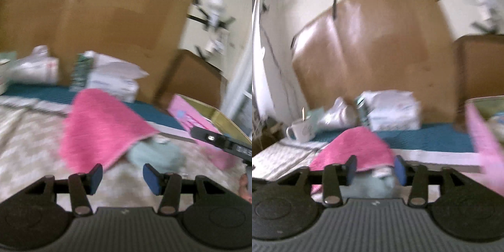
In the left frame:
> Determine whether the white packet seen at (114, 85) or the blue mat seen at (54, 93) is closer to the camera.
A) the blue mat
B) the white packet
A) the blue mat
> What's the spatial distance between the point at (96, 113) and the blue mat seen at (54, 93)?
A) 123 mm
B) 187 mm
B) 187 mm
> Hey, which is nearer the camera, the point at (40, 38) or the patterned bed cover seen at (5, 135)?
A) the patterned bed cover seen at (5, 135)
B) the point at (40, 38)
A) the patterned bed cover seen at (5, 135)
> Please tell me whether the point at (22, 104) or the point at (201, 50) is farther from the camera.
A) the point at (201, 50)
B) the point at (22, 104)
A) the point at (201, 50)
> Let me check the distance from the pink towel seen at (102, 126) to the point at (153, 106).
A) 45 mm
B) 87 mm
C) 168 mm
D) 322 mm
D) 322 mm
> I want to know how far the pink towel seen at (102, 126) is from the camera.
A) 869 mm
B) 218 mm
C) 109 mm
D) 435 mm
B) 218 mm
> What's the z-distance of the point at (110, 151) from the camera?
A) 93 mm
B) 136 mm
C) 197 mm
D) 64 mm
C) 197 mm
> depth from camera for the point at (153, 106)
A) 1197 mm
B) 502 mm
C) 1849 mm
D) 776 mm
B) 502 mm
